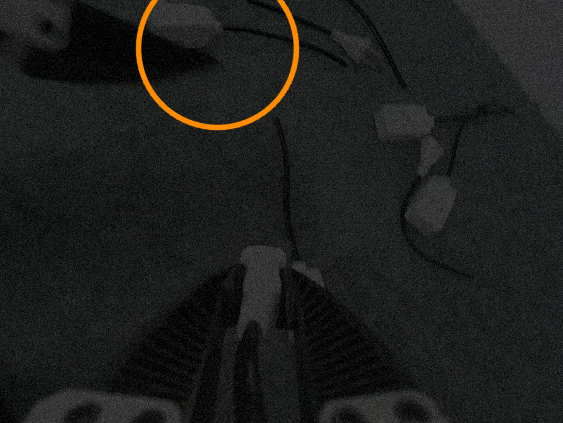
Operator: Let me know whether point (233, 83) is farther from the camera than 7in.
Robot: yes
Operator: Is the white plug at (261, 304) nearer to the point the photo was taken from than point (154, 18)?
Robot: yes
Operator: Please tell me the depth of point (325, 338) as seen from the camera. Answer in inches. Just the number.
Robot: 3.7
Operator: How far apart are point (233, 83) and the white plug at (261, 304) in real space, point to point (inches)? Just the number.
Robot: 10.9
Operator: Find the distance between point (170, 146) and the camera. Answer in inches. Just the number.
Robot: 12.3
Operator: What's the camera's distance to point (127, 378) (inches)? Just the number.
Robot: 3.1
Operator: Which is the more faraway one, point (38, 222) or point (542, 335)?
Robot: point (542, 335)
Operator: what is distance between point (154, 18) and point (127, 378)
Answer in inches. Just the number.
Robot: 12.1
